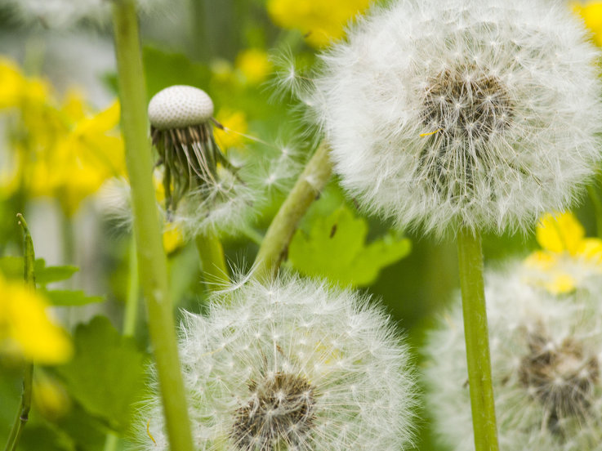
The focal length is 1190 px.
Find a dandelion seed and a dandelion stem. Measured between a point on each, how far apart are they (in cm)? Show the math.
Dandelion seed: at (465, 108), depth ≈ 17.6 cm
Dandelion stem: at (292, 214), depth ≈ 17.6 cm
Difference in the image plane ≈ 3.0 cm
Depth difference = 17.6 - 17.6 = 0.0 cm
Distance = √(difference in the image plane² + depth difference²) = √(3.0² + 0.0²) = 3.0 cm
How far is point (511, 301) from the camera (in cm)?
20.9
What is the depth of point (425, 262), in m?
0.267
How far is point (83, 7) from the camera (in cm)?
15.7
